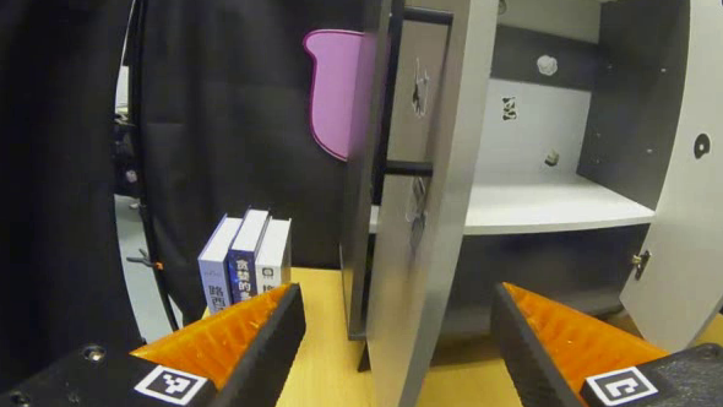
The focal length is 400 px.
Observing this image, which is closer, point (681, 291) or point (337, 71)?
point (681, 291)

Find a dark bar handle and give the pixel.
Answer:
(390, 96)

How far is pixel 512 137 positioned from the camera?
730 mm

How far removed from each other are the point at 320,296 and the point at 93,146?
55.1 cm

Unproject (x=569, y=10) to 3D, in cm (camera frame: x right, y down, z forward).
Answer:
(42.8, -43.2, 62.7)

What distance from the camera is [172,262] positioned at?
30.86 inches

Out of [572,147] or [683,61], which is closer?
[683,61]

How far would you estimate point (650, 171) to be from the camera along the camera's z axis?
0.543 metres

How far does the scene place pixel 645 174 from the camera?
55.8 cm

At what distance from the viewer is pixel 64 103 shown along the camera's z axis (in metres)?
0.498

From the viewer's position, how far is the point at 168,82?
0.637 meters

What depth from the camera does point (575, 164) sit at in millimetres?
773

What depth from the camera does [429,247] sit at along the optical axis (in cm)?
21.5

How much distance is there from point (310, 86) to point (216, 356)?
67.8cm

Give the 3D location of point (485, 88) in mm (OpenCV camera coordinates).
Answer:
(58, -59, 167)

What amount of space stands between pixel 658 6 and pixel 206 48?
85.0 cm

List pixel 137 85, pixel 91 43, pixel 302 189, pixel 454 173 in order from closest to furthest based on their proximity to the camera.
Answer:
pixel 454 173 → pixel 91 43 → pixel 137 85 → pixel 302 189

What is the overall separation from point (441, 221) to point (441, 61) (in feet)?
0.323
